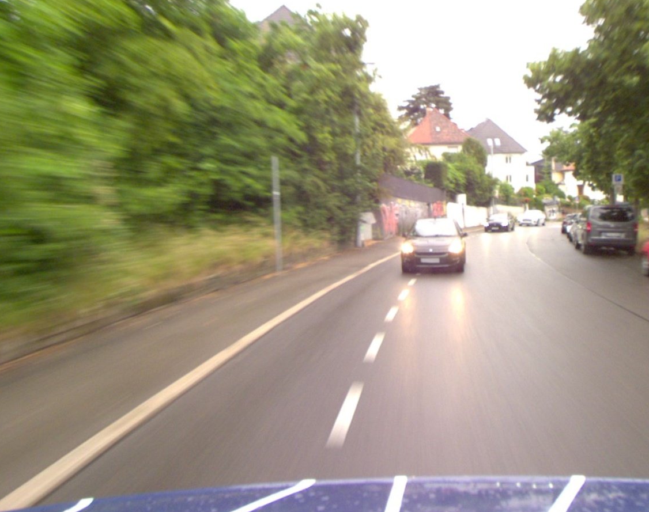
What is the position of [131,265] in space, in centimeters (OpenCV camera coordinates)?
(-273, 11, 825)

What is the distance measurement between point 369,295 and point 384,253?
9979mm

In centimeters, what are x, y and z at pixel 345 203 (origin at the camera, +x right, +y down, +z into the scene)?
(97, -206, 2008)

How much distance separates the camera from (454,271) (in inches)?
584

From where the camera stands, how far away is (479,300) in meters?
9.94

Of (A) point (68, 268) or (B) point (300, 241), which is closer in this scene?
(A) point (68, 268)

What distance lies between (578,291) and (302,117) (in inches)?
461

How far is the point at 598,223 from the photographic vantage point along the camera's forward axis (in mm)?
17949

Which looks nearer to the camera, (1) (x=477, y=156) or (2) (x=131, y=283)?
(2) (x=131, y=283)

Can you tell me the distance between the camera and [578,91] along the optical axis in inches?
604

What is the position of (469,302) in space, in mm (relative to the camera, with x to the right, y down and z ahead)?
(2830, 872, 9782)

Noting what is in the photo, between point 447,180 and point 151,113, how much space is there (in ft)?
112

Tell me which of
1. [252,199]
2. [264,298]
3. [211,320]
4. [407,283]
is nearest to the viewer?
[211,320]

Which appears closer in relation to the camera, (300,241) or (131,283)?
(131,283)

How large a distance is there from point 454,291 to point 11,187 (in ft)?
26.7

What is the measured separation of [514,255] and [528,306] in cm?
1117

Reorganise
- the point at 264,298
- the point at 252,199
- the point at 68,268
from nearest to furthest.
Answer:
the point at 68,268, the point at 264,298, the point at 252,199

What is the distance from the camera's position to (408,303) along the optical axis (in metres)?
9.77

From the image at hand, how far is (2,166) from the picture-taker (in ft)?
18.8

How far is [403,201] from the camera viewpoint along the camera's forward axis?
32.2 metres

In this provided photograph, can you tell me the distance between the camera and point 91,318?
729cm

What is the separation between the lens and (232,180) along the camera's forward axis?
1374cm

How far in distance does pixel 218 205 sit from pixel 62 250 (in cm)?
1123
